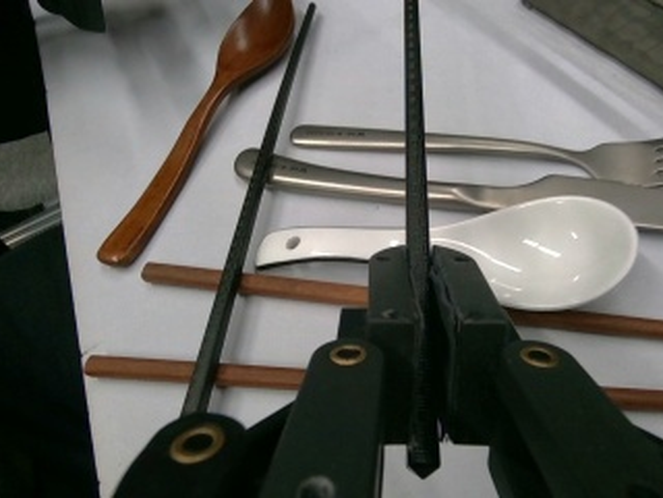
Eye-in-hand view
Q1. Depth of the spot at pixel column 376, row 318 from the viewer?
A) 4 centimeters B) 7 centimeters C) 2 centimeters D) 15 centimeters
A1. B

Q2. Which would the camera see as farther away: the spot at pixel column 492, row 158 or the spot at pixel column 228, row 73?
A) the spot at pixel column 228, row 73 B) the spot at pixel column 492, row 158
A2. A

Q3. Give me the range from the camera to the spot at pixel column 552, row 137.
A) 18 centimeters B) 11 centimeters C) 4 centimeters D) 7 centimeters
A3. A

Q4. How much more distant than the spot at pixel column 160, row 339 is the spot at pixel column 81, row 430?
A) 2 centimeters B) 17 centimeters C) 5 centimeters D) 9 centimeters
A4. D

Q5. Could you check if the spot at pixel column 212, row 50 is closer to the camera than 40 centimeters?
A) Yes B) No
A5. A

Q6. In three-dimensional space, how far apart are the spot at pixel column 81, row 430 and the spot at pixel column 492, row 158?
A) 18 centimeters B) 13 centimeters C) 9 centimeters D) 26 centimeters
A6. D

